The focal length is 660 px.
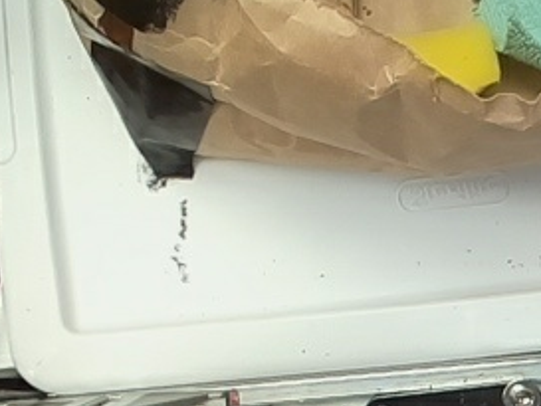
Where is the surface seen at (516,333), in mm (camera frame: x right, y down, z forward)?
(104, 55, 265)

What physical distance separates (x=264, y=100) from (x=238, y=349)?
13.3 centimetres

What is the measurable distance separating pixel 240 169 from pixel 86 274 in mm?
85

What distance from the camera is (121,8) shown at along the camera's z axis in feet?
0.638

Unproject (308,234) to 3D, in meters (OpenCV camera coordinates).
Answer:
(0.016, 0.013, 0.290)

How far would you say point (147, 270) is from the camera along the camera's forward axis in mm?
302

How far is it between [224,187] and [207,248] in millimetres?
28

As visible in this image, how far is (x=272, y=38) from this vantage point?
0.585 feet

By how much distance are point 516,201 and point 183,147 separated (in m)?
0.145

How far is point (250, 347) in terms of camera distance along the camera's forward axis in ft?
0.940

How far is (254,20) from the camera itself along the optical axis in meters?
0.180

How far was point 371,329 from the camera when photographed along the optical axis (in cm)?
27.7

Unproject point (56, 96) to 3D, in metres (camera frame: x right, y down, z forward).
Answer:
(-0.098, -0.049, 0.321)

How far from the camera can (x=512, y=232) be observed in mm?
272

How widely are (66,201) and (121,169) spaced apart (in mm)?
30

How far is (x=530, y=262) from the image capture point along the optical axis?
10.57 inches

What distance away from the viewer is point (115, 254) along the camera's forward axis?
30.6 centimetres
